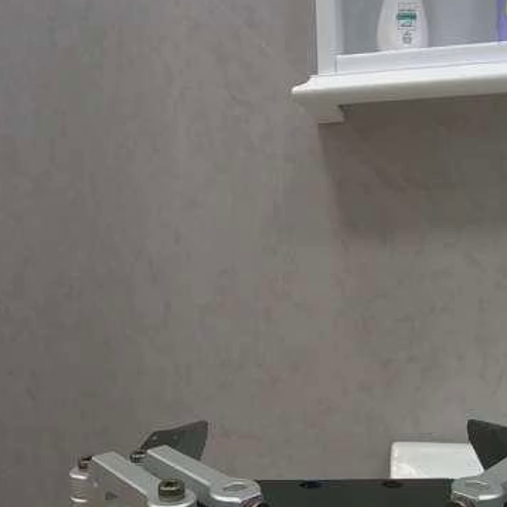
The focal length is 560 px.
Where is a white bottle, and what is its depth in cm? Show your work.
Position in the image: (400, 30)
Edges: (383, 3), (422, 3)
Span in pixels = 422 - 383 = 39 px
Actual span ~ 3.7 cm
Depth = focal length * actual span / span in pixels = 560 * 3.7 / 39 = 53.1 cm
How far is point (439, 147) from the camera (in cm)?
59.1
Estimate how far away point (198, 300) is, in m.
0.669
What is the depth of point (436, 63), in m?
0.485
